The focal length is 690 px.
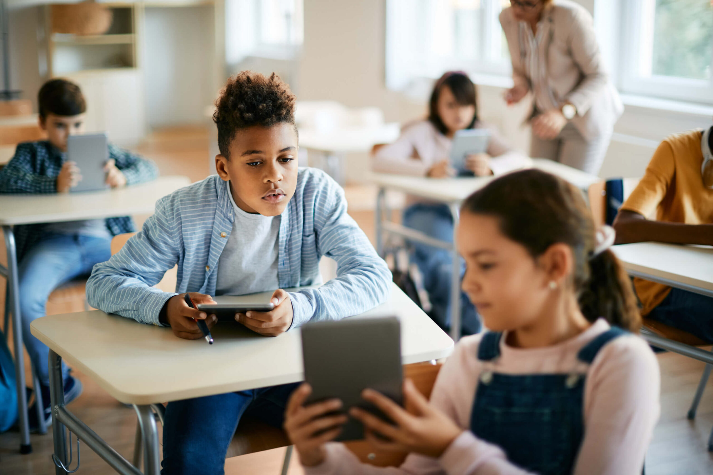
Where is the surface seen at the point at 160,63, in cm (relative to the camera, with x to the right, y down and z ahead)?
(-241, -214, 842)

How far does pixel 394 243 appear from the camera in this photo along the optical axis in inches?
142

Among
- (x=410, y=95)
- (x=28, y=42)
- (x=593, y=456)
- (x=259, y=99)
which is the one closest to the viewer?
(x=593, y=456)

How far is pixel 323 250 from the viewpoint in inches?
61.3

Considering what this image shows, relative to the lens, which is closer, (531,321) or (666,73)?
(531,321)

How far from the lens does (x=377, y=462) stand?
3.16ft

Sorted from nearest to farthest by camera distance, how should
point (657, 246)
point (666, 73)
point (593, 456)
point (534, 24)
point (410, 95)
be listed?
point (593, 456) → point (657, 246) → point (534, 24) → point (666, 73) → point (410, 95)

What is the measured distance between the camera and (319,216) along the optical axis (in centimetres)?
155

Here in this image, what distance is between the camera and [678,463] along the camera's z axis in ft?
6.59

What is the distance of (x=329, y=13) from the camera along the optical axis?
19.7ft

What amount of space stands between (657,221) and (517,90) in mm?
1456

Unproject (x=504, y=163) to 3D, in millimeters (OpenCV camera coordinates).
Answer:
(636, -318, 2939)

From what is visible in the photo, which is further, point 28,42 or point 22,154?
point 28,42

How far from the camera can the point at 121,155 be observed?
2611 millimetres

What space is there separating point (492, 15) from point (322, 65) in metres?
1.90

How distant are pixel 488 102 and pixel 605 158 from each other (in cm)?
123

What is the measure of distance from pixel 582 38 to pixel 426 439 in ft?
7.99

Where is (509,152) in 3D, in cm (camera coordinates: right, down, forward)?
(67, -38, 302)

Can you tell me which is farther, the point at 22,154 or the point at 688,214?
the point at 22,154

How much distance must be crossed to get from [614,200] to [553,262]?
4.52ft

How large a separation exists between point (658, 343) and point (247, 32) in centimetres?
746

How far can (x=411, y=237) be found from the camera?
9.37 ft

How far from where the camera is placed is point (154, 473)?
1.09 m
